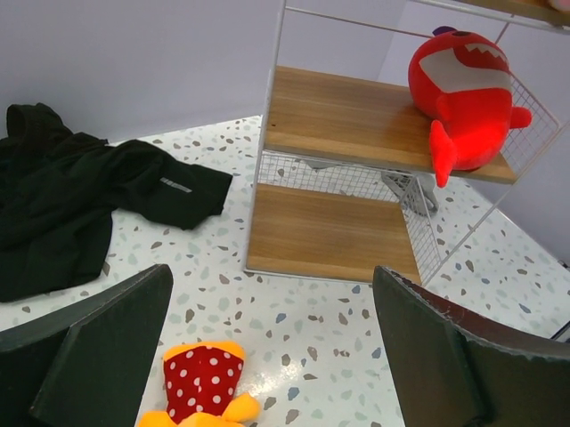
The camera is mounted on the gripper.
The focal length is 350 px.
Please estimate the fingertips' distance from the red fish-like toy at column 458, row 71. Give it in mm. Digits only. 358
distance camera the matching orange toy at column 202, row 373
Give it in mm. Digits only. 374
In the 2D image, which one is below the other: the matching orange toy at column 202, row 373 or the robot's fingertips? the matching orange toy at column 202, row 373
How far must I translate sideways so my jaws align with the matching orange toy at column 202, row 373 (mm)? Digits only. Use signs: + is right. -87
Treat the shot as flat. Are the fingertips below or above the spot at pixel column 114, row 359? above
